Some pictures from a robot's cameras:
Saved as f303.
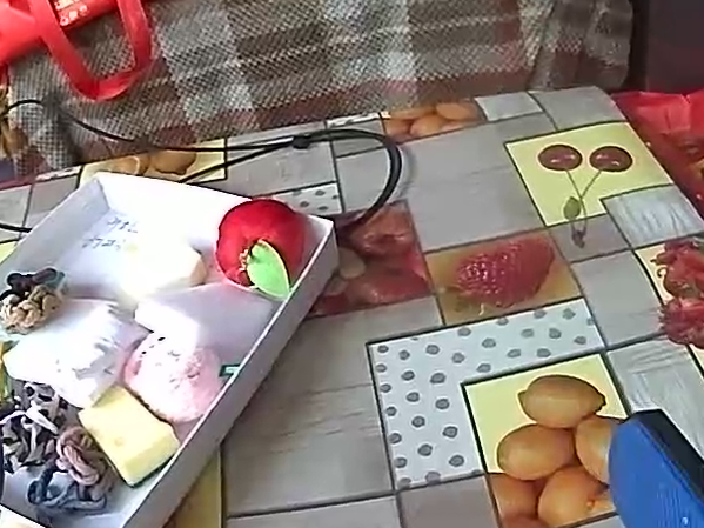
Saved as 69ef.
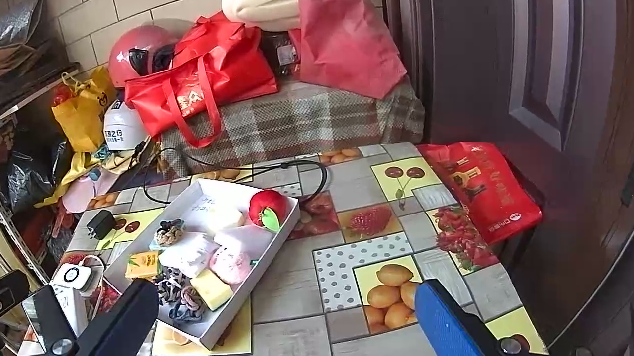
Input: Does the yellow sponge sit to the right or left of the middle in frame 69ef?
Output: left
